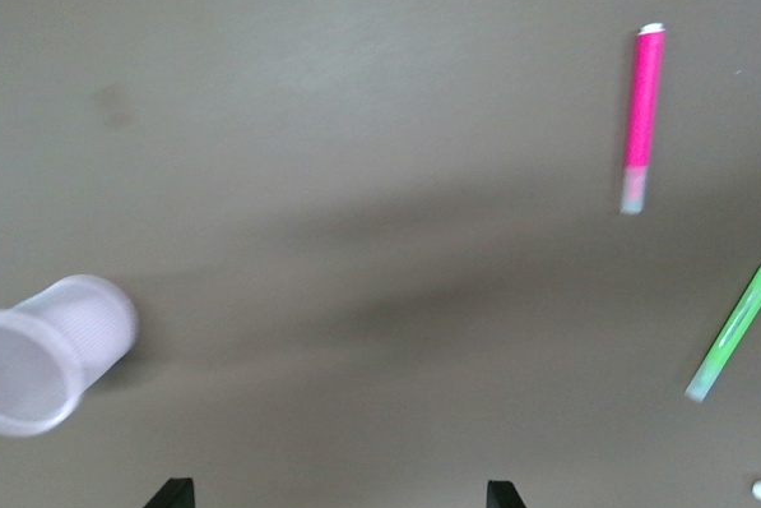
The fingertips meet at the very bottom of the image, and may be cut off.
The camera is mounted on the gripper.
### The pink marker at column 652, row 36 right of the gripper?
Yes.

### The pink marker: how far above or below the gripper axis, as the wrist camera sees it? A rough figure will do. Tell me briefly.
Jog 0.23 m up.

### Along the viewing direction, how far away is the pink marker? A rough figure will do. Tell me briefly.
Around 0.34 m.

